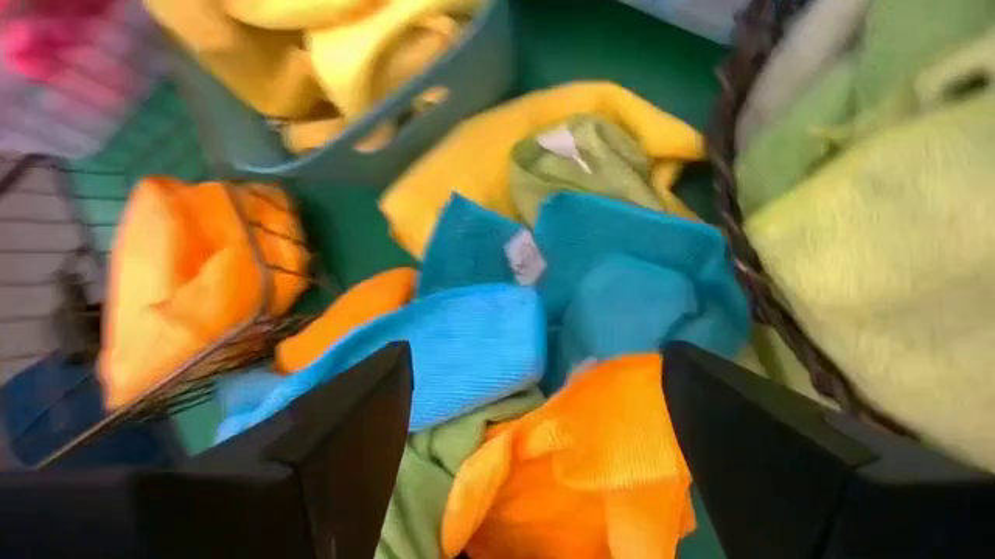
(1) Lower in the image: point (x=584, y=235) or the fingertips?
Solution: The fingertips.
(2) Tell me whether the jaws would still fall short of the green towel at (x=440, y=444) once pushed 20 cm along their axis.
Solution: Nope.
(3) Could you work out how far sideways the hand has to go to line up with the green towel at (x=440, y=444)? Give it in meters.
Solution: Left 0.039 m.
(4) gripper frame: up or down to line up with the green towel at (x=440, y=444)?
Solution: Down.
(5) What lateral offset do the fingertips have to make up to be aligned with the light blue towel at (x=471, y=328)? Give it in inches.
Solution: Left 0.9 in.
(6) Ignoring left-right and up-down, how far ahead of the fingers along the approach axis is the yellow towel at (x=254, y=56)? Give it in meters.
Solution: 0.242 m.
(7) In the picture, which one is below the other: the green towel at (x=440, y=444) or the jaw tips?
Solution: The green towel at (x=440, y=444).
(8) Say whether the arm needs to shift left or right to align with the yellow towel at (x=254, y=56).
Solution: Left.
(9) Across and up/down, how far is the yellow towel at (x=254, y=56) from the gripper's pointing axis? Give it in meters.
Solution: Left 0.160 m, then up 0.076 m.
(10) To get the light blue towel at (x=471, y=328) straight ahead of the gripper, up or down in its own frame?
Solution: Down.
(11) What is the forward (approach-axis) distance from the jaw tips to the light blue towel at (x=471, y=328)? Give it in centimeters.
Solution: 14.1 cm.
